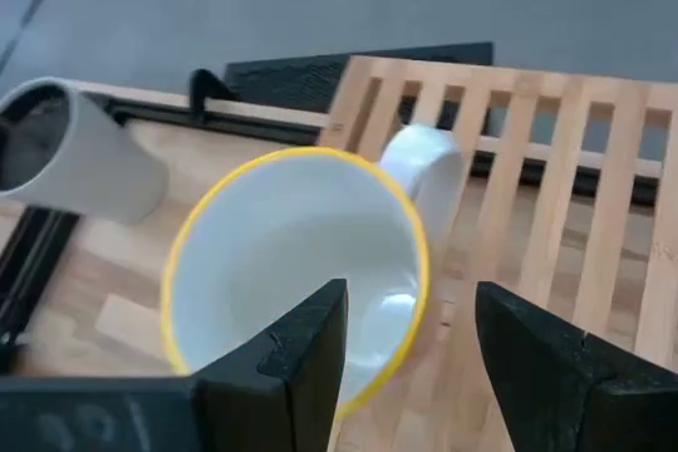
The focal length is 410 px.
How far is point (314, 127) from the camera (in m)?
0.461
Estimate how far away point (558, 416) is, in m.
0.067
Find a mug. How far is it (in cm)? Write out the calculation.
Pixel: (101, 180)
Opposite edges: (59, 209), (81, 93)
Apparent size = √((81 - 59)² + (209 - 93)²) = 118 px
Actual size ≈ 12.3 cm
Distance = focal length · actual size / apparent size = 410 · 12.3 / 118 = 42.7 cm
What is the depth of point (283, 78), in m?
0.918
